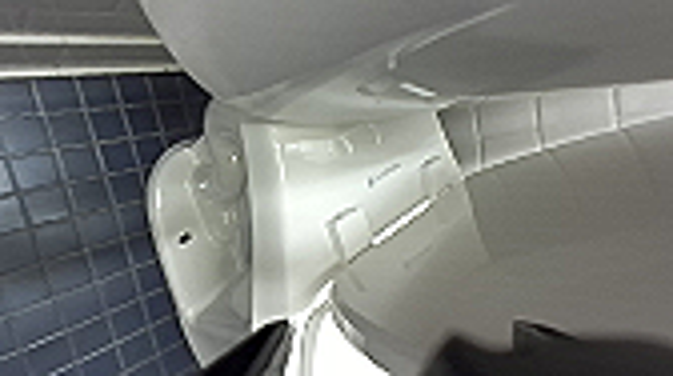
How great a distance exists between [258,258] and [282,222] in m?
0.04

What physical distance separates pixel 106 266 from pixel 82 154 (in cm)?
18.1

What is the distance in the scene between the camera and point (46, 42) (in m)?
0.47

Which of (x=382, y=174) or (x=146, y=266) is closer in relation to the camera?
(x=382, y=174)

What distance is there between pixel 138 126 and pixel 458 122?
1.755 feet

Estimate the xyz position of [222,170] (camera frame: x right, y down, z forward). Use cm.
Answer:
(-16.9, -4.4, 55.5)

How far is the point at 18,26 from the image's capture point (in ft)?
1.39

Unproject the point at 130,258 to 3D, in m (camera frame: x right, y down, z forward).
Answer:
(-0.335, 0.100, 0.596)

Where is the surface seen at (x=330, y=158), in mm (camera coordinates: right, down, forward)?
(-1, -36, 320)

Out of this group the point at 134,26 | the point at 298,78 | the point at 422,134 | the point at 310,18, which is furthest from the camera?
the point at 134,26

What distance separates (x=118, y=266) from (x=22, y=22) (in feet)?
1.18

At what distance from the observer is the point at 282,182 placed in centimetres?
28.7

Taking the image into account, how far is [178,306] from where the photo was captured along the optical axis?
0.63m

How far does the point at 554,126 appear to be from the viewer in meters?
0.49

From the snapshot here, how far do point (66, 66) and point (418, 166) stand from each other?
545 millimetres

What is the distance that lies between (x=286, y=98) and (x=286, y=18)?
0.07 meters

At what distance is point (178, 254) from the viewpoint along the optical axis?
62.1cm

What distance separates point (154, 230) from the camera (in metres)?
0.61

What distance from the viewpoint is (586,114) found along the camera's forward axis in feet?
1.55

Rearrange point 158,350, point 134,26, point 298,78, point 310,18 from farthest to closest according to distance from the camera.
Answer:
point 158,350, point 134,26, point 298,78, point 310,18

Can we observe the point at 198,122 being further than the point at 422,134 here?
Yes

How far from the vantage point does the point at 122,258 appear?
0.59 metres

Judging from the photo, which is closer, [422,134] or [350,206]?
[350,206]
